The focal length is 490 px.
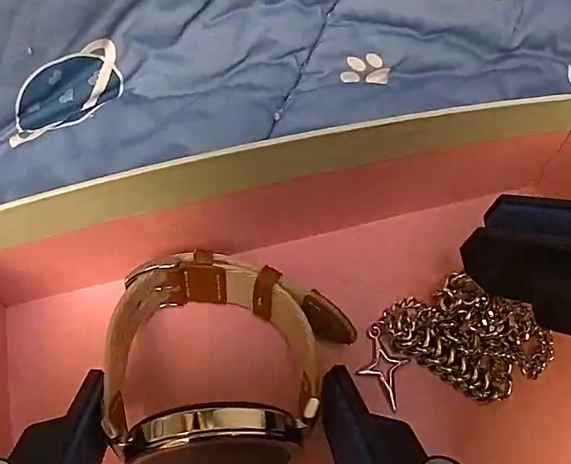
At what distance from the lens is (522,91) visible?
194 mm

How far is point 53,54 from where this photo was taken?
160 millimetres

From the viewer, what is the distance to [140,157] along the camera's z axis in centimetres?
16.4

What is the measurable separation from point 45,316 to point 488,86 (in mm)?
194

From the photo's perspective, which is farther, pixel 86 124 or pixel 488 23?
pixel 488 23

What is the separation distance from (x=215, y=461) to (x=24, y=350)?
0.07 m

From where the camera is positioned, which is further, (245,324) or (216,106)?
(216,106)

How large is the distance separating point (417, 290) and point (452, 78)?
10.1 cm

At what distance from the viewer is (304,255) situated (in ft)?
0.49

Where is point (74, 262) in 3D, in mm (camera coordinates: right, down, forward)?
(-58, 8, 127)

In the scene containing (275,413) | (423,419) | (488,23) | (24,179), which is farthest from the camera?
(488,23)

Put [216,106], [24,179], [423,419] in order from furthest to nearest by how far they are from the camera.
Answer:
[216,106] → [24,179] → [423,419]

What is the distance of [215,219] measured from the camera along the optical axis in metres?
0.13

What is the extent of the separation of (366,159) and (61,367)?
104mm

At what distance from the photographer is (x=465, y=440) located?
12.5 cm

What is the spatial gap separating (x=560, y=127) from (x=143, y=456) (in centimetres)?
15.2

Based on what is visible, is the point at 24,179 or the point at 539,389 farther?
the point at 24,179

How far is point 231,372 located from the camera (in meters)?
0.13

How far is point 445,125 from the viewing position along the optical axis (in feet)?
0.41

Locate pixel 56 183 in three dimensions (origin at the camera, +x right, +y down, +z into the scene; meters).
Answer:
(-0.079, -0.017, 0.156)

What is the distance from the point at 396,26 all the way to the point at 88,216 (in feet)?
0.49

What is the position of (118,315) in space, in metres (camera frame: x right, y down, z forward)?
(-0.042, 0.021, 0.117)

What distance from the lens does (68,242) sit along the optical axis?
0.12 metres
